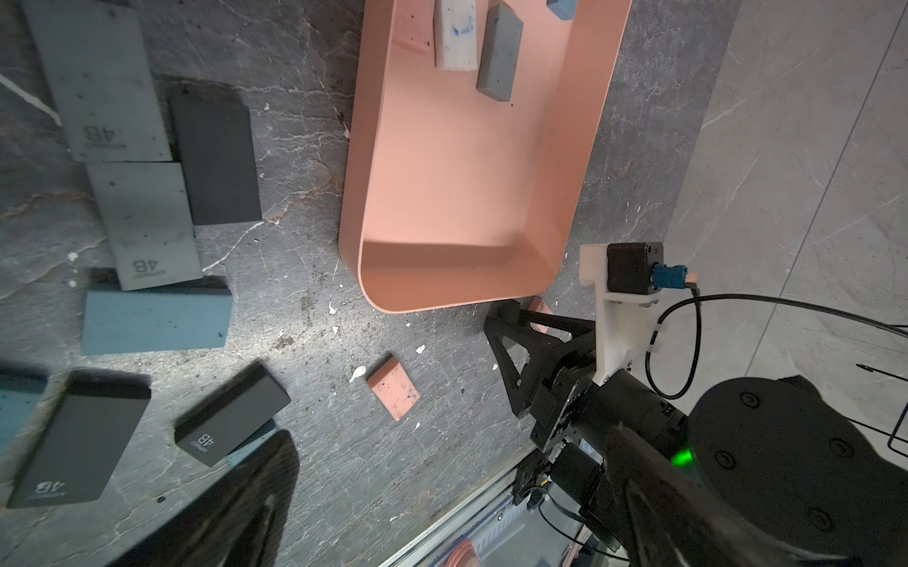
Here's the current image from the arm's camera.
To center the blue eraser at column 171, row 317 on the gripper's axis, what sideways and vertical motion is required?

Left: 11.6 cm, then up: 1.3 cm

How far forward is the blue eraser at column 171, row 317, measured from the fingertips along where the gripper points?

4.7 cm

In the direction the gripper is pointing, how far off is the pink eraser at column 389, row 382?

10.3 cm

